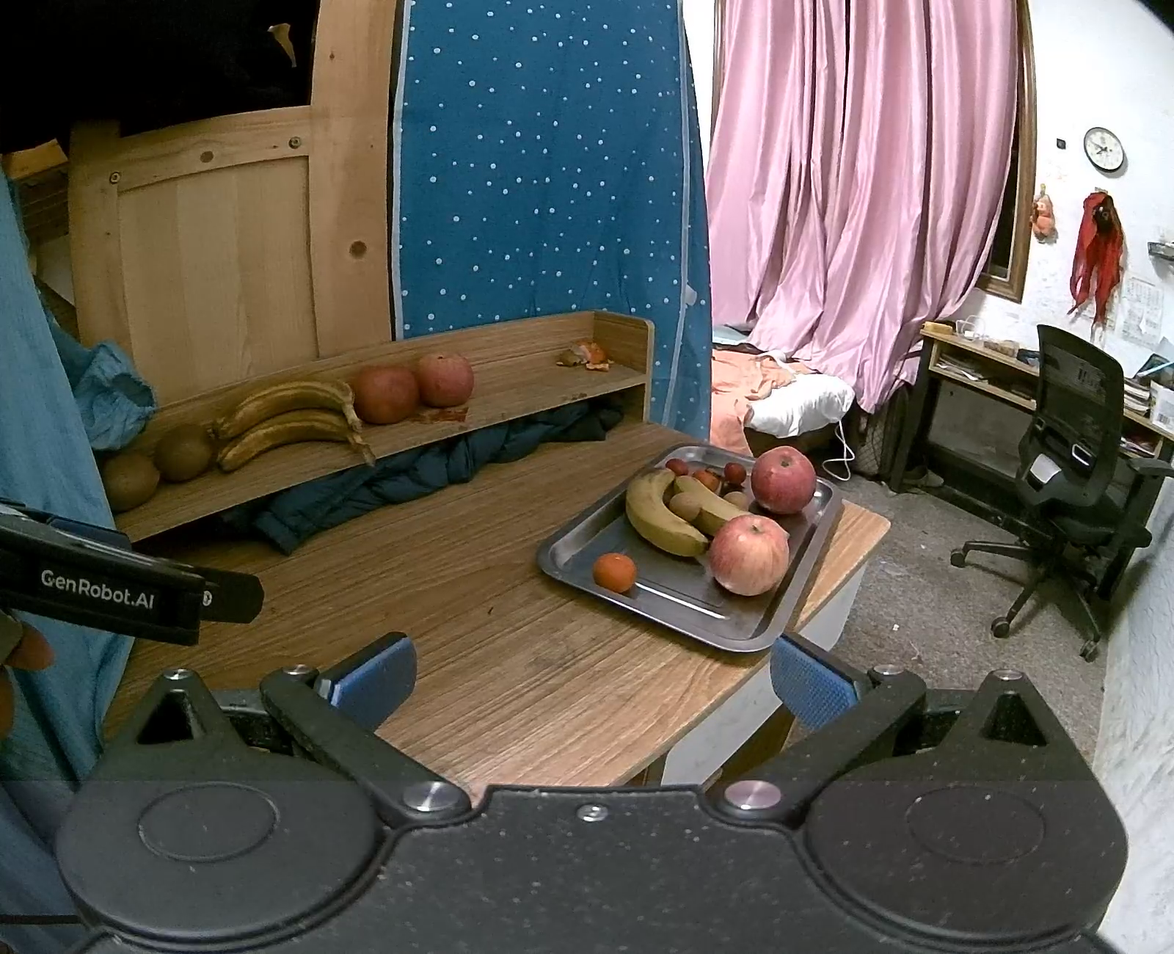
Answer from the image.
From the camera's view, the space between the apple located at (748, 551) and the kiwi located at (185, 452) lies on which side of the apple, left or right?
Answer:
Left.
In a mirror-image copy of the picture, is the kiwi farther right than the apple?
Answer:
Yes.
